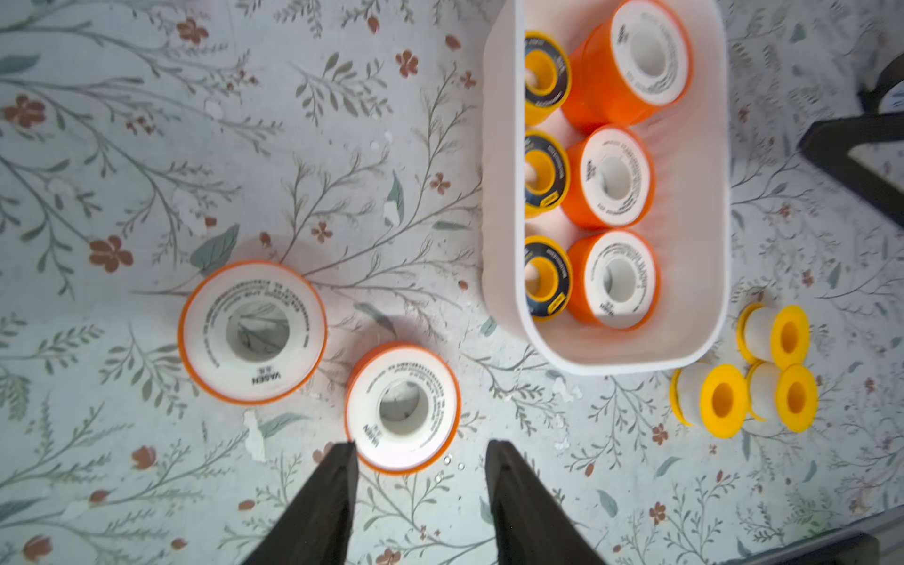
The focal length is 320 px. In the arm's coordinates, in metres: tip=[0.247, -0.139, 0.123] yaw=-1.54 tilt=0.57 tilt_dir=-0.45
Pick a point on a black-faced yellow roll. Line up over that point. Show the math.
Black-faced yellow roll: pixel (547, 265)
Spot straight below the gripper: (385, 377)
Gap right in the picture ~ 0.116 m
Gap up in the picture ~ 0.063 m
Picture right, in the arm's axes = (cos(yaw), sin(yaw)) = (cos(-1.54), sin(-1.54)) = (0.031, -1.000)
Picture up, in the arm's axes = (-sin(yaw), cos(yaw)) = (1.000, 0.031)
Move = gap right * picture right + gap up * picture up = 0.116 * (0.031, -1.000) + 0.063 * (1.000, 0.031) = (0.067, -0.114) m
New position = tip + move = (0.247, -0.139) + (0.067, -0.114) = (0.314, -0.253) m
Distance to move = sqrt(0.067**2 + (-0.114)**2) = 0.132 m
Lined up to begin with (within 0.02 m)? 0.132 >= 0.02, so no
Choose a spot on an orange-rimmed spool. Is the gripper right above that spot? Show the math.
Orange-rimmed spool: pixel (403, 401)
Spot straight below the gripper: (385, 377)
Gap right in the picture ~ 0.015 m
Gap up in the picture ~ -0.020 m
Picture right, in the arm's axes = (cos(yaw), sin(yaw)) = (cos(-1.54), sin(-1.54)) = (0.031, -1.000)
Picture up, in the arm's axes = (-sin(yaw), cos(yaw)) = (1.000, 0.031)
Move = gap right * picture right + gap up * picture up = 0.015 * (0.031, -1.000) + (-0.020) * (1.000, 0.031) = (-0.020, -0.016) m
New position = tip + move = (0.247, -0.139) + (-0.020, -0.016) = (0.227, -0.155) m
Distance to move = sqrt((-0.020)**2 + (-0.016)**2) = 0.026 m
Lined up (within 0.02 m)? 0.026 >= 0.02, so no
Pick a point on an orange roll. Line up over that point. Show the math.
Orange roll: pixel (607, 198)
Spot straight below the gripper: (385, 377)
Gap right in the picture ~ 0.162 m
Gap up in the picture ~ 0.110 m
Picture right, in the arm's axes = (cos(yaw), sin(yaw)) = (cos(-1.54), sin(-1.54)) = (0.031, -1.000)
Picture up, in the arm's axes = (-sin(yaw), cos(yaw)) = (1.000, 0.031)
Move = gap right * picture right + gap up * picture up = 0.162 * (0.031, -1.000) + 0.110 * (1.000, 0.031) = (0.115, -0.159) m
New position = tip + move = (0.247, -0.139) + (0.115, -0.159) = (0.362, -0.298) m
Distance to move = sqrt(0.115**2 + (-0.159)**2) = 0.196 m
Lined up to begin with (within 0.02 m)? 0.196 >= 0.02, so no
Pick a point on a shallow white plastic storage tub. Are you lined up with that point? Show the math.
Shallow white plastic storage tub: pixel (682, 226)
Spot straight below the gripper: (385, 377)
Gap right in the picture ~ 0.215 m
Gap up in the picture ~ 0.090 m
Picture right, in the arm's axes = (cos(yaw), sin(yaw)) = (cos(-1.54), sin(-1.54)) = (0.031, -1.000)
Picture up, in the arm's axes = (-sin(yaw), cos(yaw)) = (1.000, 0.031)
Move = gap right * picture right + gap up * picture up = 0.215 * (0.031, -1.000) + 0.090 * (1.000, 0.031) = (0.097, -0.212) m
New position = tip + move = (0.247, -0.139) + (0.097, -0.212) = (0.344, -0.351) m
Distance to move = sqrt(0.097**2 + (-0.212)**2) = 0.233 m
Lined up (within 0.02 m)? 0.233 >= 0.02, so no
